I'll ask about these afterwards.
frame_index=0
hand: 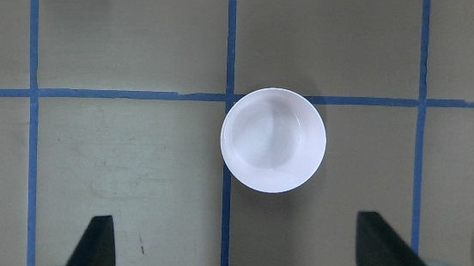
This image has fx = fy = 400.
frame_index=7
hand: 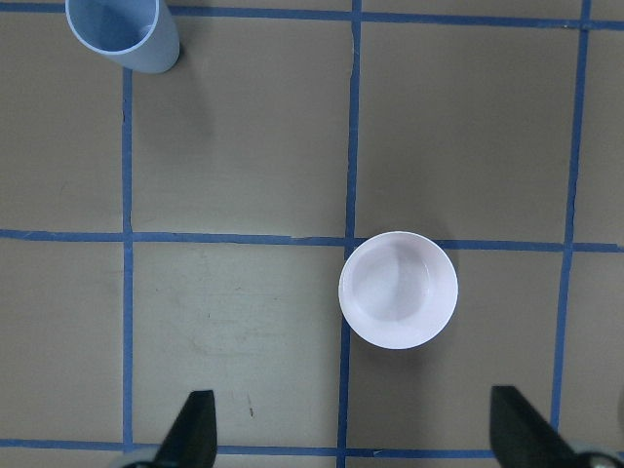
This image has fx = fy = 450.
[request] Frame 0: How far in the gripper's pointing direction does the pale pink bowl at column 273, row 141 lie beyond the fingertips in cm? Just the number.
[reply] 33.1
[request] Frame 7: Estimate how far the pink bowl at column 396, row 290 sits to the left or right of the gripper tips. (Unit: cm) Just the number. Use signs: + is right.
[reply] 7.6
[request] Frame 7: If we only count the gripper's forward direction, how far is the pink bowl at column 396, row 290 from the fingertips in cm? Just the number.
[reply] 33.4
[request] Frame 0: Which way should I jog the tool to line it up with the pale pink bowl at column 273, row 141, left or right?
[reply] right
